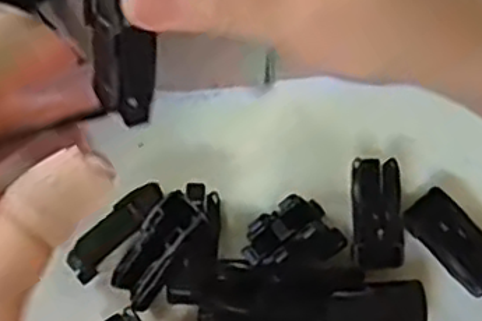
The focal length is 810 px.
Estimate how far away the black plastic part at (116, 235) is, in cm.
32.0
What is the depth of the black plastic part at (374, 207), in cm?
33.9
